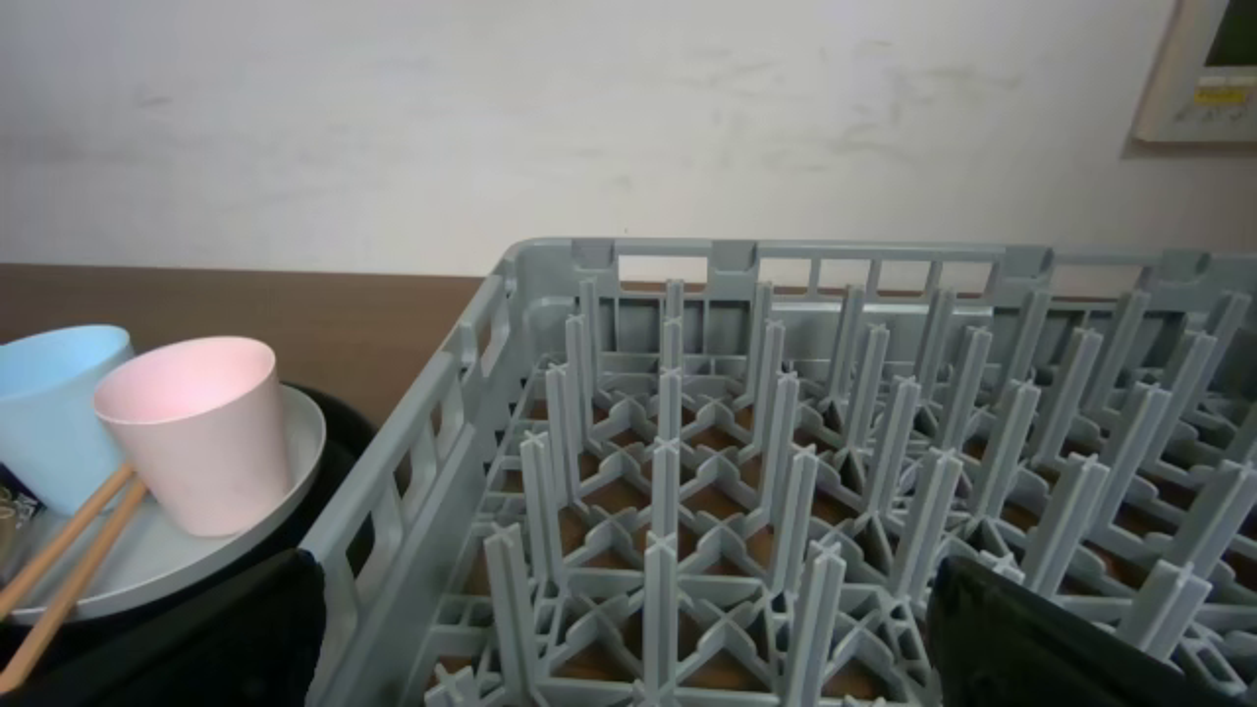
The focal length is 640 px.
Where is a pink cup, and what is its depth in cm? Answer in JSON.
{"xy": [207, 480], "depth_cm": 30.2}
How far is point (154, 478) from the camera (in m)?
0.298
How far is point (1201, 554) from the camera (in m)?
0.254
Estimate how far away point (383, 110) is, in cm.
58.3
